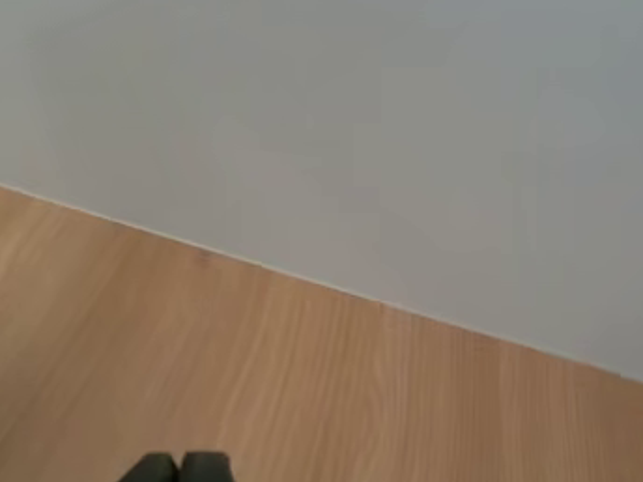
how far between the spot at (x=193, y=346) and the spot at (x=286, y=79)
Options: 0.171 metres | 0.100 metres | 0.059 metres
0.171 metres
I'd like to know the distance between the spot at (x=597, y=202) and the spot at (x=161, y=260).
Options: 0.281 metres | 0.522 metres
0.281 metres
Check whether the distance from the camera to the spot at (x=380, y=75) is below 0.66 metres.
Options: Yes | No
Yes
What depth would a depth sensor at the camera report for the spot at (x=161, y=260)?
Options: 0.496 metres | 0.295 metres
0.496 metres
